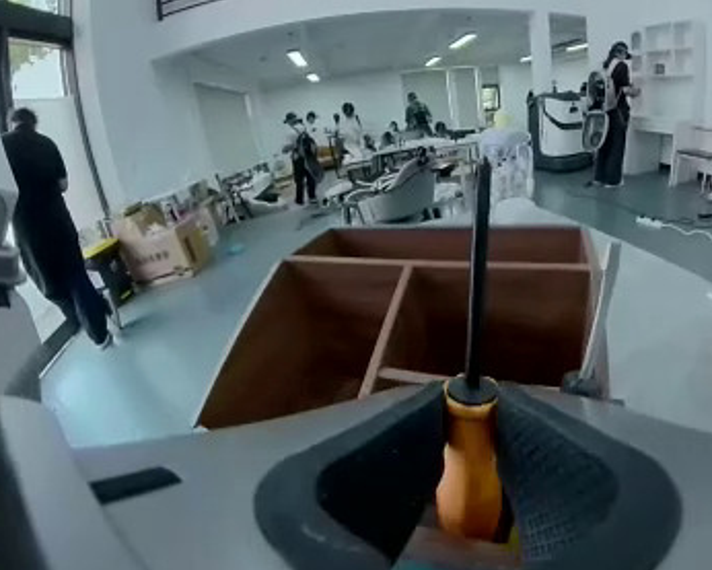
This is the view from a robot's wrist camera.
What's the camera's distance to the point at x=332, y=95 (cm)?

About 459.0 cm.

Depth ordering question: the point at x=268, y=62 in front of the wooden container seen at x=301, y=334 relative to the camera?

No

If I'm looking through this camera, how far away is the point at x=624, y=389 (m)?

It's about 0.220 m away.

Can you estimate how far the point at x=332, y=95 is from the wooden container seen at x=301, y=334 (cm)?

About 532.3 cm apart.

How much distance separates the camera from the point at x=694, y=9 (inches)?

Roughly 42.4 in from the viewpoint.

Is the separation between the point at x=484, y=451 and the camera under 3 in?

No

